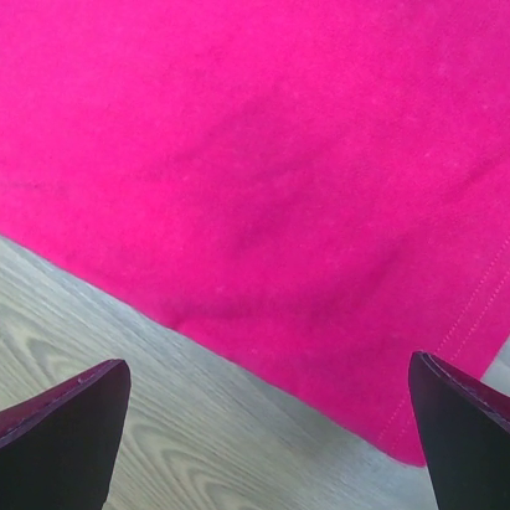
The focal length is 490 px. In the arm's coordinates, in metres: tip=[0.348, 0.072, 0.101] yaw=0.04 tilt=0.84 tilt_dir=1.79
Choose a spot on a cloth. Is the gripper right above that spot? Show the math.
Cloth: pixel (329, 189)
Where the gripper would land: (305, 335)
Error right in the picture ~ 0.013 m
Error up in the picture ~ 0.064 m
Picture right, in the arm's axes = (cos(yaw), sin(yaw)) = (cos(0.04), sin(0.04)) = (0.999, 0.040)
Picture up, in the arm's axes = (-sin(yaw), cos(yaw)) = (-0.040, 0.999)
Move = error right * picture right + error up * picture up = 0.013 * (0.999, 0.040) + 0.064 * (-0.040, 0.999) = (0.010, 0.064) m
Goal = tip + move = (0.348, 0.072) + (0.010, 0.064) = (0.358, 0.136) m
Distance to move = sqrt(0.010**2 + 0.064**2) = 0.065 m
Lined up (within 0.02 m)? 0.065 >= 0.02, so no
